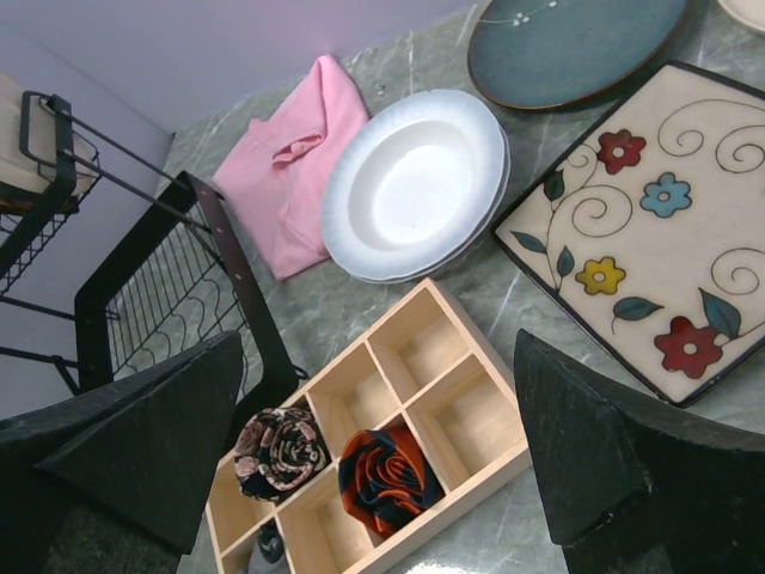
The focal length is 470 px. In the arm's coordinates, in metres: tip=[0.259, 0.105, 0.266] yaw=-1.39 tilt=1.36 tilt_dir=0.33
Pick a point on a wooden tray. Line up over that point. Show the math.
Wooden tray: pixel (423, 371)
Spot straight below the gripper: (576, 433)
Gap right in the image ≈ -0.126 m
Gap up in the image ≈ 0.064 m
Image right, in the arm's axes = (cos(yaw), sin(yaw)) = (cos(-1.39), sin(-1.39)) = (0.180, -0.984)
Image up, in the arm's axes = (-sin(yaw), cos(yaw)) = (0.984, 0.180)
Move = gap right × image right + gap up × image up = -0.126 × (0.180, -0.984) + 0.064 × (0.984, 0.180) = (0.040, 0.136) m
Goal = tip + move = (0.259, 0.105) + (0.040, 0.136) = (0.299, 0.241) m
Distance to move = √(0.040² + 0.136²) = 0.142 m
Already lined up (within 0.02 m)? 0.142 ≥ 0.02, so no
